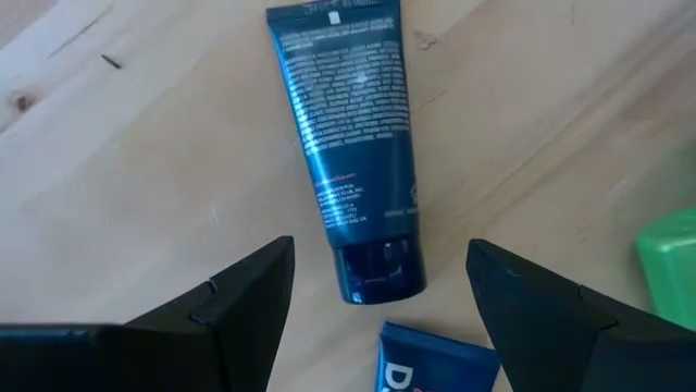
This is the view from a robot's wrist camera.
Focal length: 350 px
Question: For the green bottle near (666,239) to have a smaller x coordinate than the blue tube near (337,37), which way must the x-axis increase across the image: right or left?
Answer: Left.

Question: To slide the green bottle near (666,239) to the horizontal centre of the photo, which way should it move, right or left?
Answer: Left.

